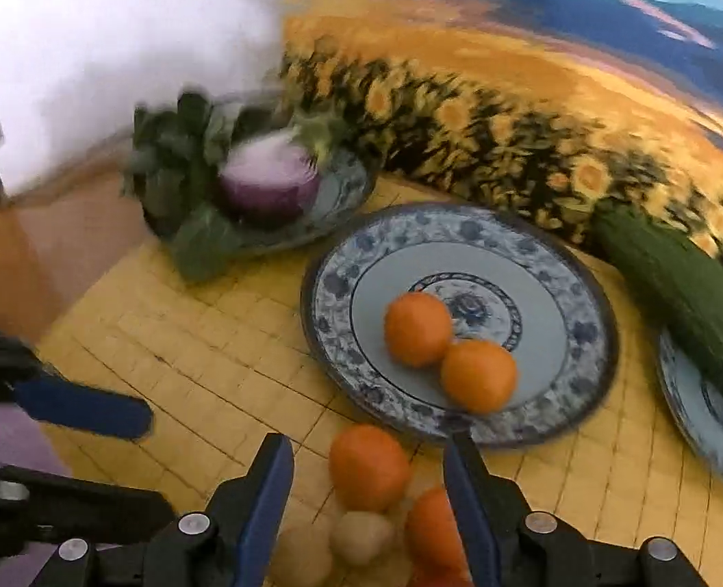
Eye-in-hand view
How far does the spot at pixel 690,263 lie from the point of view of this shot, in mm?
199

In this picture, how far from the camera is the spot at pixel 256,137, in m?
0.276

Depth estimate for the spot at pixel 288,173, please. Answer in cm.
24.5

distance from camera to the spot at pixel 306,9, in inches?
11.6

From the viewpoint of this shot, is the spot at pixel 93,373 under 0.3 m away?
Yep

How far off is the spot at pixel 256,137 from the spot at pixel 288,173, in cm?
5.8

